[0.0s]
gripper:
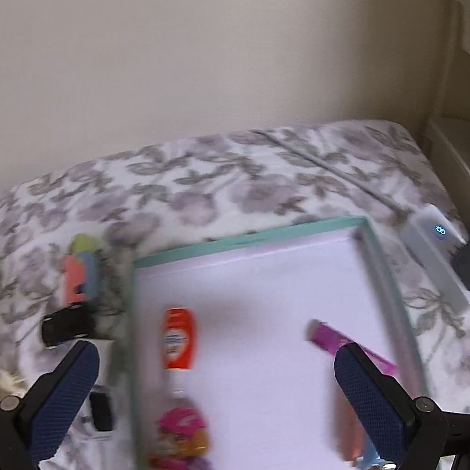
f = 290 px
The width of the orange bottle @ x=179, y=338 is 2.5 cm.
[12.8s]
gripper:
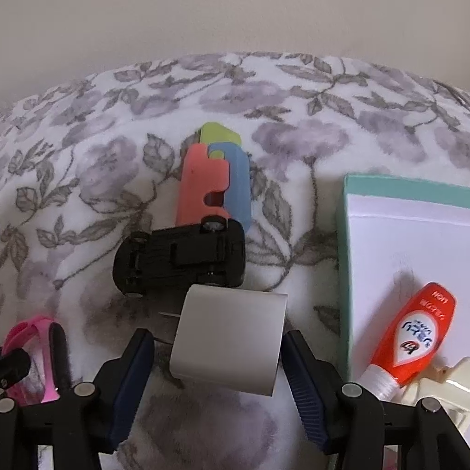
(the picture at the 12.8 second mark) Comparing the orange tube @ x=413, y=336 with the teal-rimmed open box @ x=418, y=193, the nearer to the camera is the orange tube.
